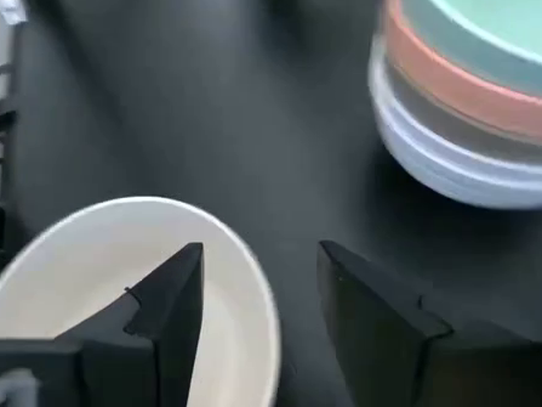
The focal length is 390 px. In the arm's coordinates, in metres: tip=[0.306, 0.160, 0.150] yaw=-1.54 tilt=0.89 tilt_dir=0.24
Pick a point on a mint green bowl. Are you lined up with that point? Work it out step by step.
Mint green bowl: pixel (512, 22)
Going straight down, the gripper lands at: (302, 341)
Error right in the image ≈ 0.141 m
Error up in the image ≈ 0.155 m
Image right, in the arm's axes = (cos(yaw), sin(yaw)) = (cos(-1.54), sin(-1.54)) = (0.031, -1.000)
Image up, in the arm's axes = (-sin(yaw), cos(yaw)) = (1.000, 0.031)
Move = error right × image right + error up × image up = 0.141 × (0.031, -1.000) + 0.155 × (1.000, 0.031) = (0.159, -0.136) m
Goal = tip + move = (0.306, 0.160) + (0.159, -0.136) = (0.465, 0.024) m
Length of the move = √(0.159² + (-0.136)²) = 0.209 m
Lined up (within 0.02 m)? 0.209 ≥ 0.02, so no
